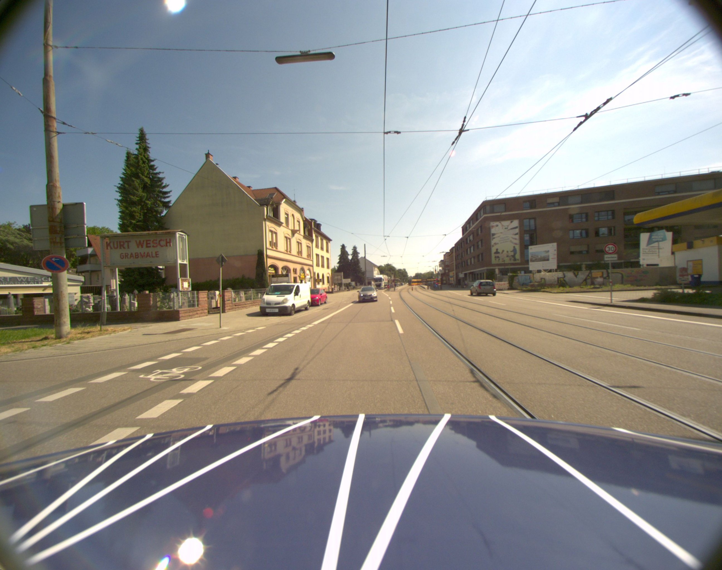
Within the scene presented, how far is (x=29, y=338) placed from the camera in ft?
29.5

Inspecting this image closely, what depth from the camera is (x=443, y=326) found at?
928 cm

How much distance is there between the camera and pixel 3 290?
17094mm

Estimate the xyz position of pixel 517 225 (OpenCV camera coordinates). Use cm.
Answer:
(3008, -1202, 4912)

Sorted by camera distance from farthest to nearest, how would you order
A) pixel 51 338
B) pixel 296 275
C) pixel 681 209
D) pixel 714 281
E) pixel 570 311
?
pixel 296 275
pixel 714 281
pixel 681 209
pixel 570 311
pixel 51 338

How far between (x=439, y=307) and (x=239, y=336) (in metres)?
11.3

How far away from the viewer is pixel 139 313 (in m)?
11.8

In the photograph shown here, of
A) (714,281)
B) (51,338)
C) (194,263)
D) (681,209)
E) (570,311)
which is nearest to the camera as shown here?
(51,338)

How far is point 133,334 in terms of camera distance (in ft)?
31.4

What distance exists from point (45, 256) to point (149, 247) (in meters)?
72.2

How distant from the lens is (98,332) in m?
9.72

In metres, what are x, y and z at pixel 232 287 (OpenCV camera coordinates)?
(-13.35, -0.02, 26.02)

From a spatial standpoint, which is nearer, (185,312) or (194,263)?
(185,312)

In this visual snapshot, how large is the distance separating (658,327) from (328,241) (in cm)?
4949

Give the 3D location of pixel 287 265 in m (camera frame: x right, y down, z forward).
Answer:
(-9.63, -2.86, 32.76)

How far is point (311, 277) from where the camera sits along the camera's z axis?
41828 mm

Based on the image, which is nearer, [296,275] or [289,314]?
[289,314]

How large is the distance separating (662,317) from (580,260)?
153 ft

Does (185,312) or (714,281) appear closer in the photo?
(185,312)

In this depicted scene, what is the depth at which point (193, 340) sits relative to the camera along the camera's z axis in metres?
8.49

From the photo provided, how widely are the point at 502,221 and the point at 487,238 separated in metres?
4.21

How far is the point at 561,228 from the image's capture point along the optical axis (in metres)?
47.0

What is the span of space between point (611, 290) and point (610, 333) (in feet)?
64.3
